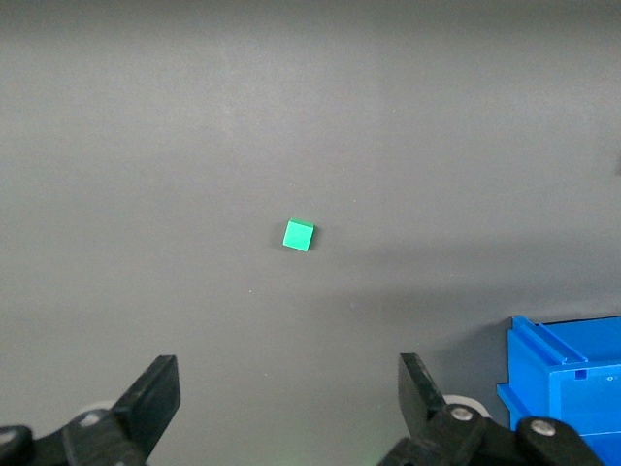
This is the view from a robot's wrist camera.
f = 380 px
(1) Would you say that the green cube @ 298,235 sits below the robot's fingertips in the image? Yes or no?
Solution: No.
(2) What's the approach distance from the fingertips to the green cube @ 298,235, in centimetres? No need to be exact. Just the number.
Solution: 37
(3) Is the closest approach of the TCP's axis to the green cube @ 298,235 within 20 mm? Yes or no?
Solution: No.
